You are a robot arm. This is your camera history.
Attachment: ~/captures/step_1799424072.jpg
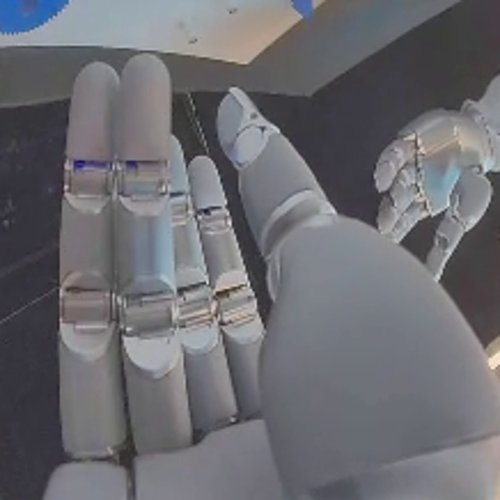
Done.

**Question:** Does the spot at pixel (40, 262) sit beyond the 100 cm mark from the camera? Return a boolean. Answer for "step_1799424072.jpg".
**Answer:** False

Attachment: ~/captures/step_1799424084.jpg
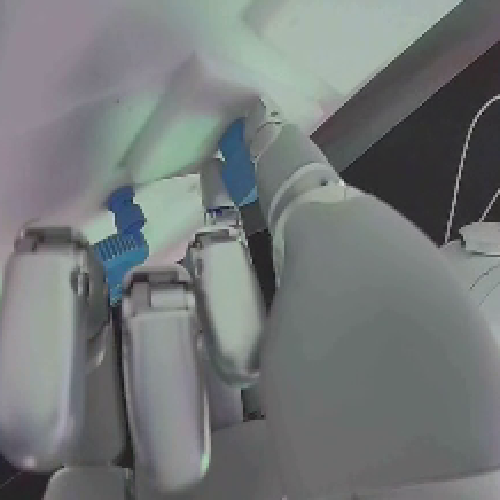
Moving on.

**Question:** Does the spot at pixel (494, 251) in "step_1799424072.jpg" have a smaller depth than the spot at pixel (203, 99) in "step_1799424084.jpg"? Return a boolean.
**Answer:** False

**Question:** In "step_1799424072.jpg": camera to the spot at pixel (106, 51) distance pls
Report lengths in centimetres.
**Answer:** 21.5 cm.

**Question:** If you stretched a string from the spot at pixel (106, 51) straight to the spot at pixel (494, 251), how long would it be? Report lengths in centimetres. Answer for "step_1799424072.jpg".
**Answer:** 130.0 cm.

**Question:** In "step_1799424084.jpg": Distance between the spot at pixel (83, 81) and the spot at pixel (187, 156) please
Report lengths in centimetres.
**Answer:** 6.5 cm.

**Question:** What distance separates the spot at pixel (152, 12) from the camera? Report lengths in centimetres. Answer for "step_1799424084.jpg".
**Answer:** 6.9 cm.

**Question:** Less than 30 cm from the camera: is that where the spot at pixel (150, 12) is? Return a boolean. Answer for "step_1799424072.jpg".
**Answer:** True

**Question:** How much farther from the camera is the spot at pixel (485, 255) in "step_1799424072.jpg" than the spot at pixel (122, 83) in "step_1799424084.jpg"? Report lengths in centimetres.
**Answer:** 88.6 cm.

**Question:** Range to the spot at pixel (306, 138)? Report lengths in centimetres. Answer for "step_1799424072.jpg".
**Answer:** 97.9 cm.

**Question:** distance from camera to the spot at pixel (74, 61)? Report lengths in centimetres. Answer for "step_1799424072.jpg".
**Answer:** 20.1 cm.

